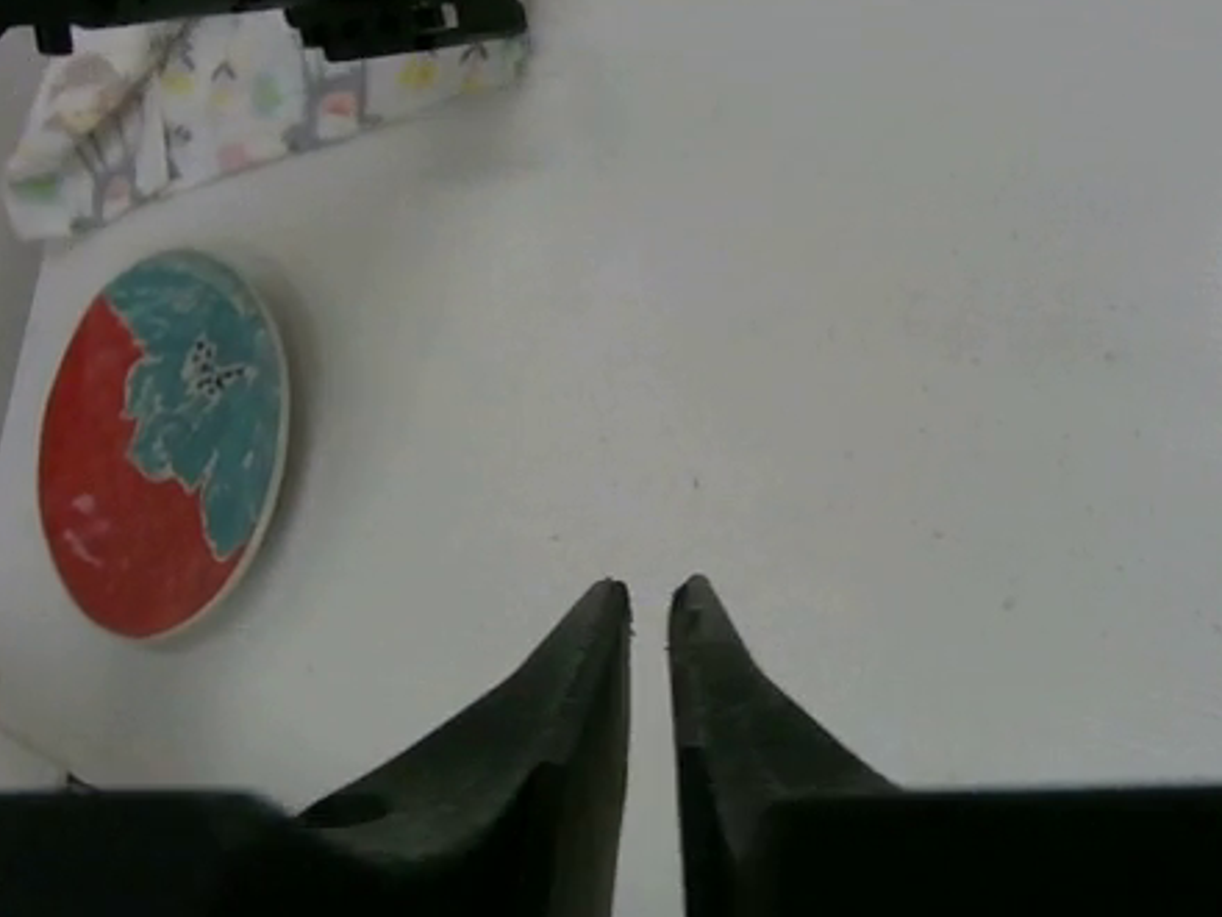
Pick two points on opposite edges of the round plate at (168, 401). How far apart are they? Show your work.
Actual size ≈ 20.7 cm
Edges: (163, 254), (163, 634)
Size in pixels = 634 - 254 = 380 px
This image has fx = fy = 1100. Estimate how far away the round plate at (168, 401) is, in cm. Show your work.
Depth = focal length * actual size / size in pixels = 1100 * 20.7 / 380 = 59.9 cm
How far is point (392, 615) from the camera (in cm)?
51.9
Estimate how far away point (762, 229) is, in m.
0.440
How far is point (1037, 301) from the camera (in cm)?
38.0
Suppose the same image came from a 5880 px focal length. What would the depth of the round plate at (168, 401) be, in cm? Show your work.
Depth = focal length * actual size / size in pixels = 5880 * 20.7 / 380 = 320.3 cm
